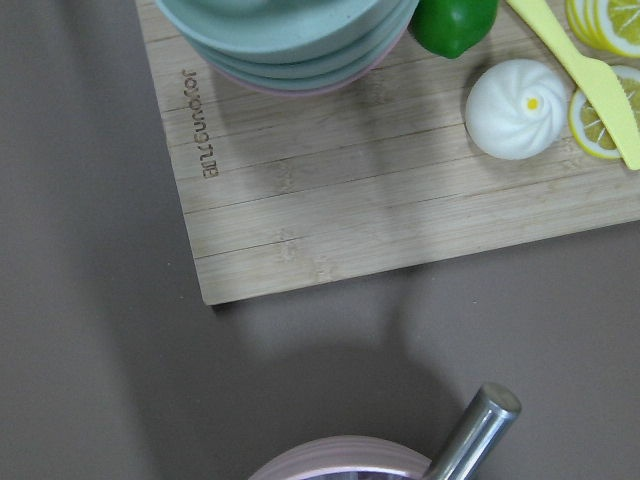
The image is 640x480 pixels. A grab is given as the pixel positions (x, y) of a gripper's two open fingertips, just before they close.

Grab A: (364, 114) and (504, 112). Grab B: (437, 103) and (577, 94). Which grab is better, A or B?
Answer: B

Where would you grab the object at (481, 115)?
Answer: [[485, 52], [531, 173]]

